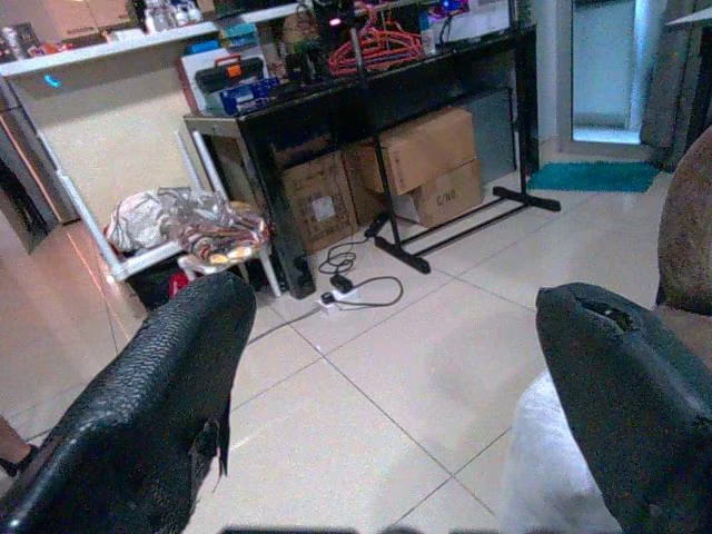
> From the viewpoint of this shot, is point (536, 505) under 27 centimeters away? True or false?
false
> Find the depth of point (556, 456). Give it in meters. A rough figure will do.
approx. 0.53 meters
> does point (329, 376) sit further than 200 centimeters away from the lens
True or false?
false
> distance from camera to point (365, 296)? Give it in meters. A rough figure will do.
approx. 1.59 meters
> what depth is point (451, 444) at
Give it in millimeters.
approx. 1009 millimeters
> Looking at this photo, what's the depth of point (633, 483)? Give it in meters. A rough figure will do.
approx. 0.07 meters
